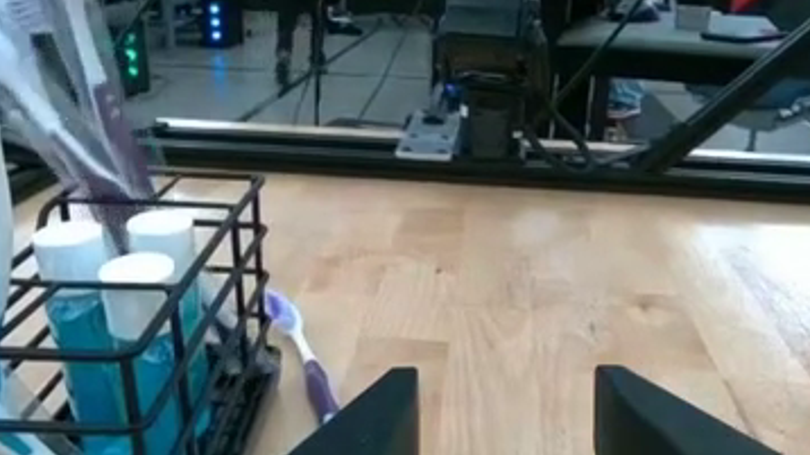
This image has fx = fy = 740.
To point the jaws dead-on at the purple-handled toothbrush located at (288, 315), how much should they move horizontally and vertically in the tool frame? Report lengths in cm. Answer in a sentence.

The alignment correction needed for the purple-handled toothbrush located at (288, 315) in the gripper's frame is 9.1cm to the left and 10.8cm down.

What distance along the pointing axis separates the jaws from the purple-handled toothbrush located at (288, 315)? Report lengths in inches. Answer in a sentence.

The forward offset of the purple-handled toothbrush located at (288, 315) from the gripper's fingertips along the gripper's pointing direction is 10.6in.

